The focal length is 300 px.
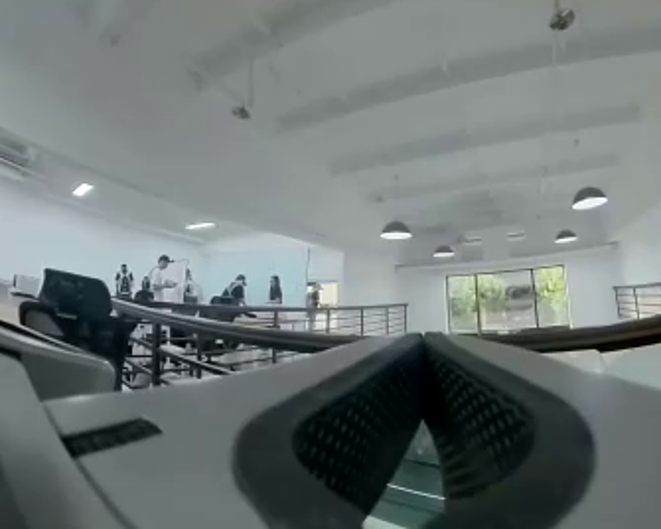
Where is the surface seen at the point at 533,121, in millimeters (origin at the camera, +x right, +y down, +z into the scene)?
(2894, -2031, 3306)

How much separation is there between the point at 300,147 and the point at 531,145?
12.743 ft

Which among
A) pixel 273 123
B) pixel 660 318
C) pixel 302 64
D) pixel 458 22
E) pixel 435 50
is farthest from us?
pixel 273 123

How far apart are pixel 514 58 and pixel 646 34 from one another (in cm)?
159.0

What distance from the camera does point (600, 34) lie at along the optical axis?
63.49 inches

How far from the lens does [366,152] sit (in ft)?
16.007

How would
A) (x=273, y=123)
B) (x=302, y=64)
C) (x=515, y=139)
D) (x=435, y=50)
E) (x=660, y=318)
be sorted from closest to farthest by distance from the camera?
(x=660, y=318) < (x=435, y=50) < (x=302, y=64) < (x=515, y=139) < (x=273, y=123)

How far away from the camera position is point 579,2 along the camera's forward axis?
1393 mm

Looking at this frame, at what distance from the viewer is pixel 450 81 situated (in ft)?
9.497

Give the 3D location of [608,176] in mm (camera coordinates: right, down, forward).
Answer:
(5149, -1440, 3840)

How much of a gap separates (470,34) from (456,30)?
0.161 meters

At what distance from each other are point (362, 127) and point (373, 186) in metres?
1.696

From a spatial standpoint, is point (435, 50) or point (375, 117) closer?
point (435, 50)

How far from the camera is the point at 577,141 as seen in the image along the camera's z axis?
3329 millimetres

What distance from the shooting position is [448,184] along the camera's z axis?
17.147 ft

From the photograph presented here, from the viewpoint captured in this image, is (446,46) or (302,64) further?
(302,64)

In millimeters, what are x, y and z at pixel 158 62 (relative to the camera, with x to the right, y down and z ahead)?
(-2200, -2190, 3015)

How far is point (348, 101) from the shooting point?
11.955ft

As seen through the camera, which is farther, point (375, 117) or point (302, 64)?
point (375, 117)

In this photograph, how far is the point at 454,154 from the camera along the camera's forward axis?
431.5cm

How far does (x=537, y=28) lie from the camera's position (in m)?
1.868

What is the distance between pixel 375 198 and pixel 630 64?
5.136m

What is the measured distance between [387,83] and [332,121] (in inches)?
43.68
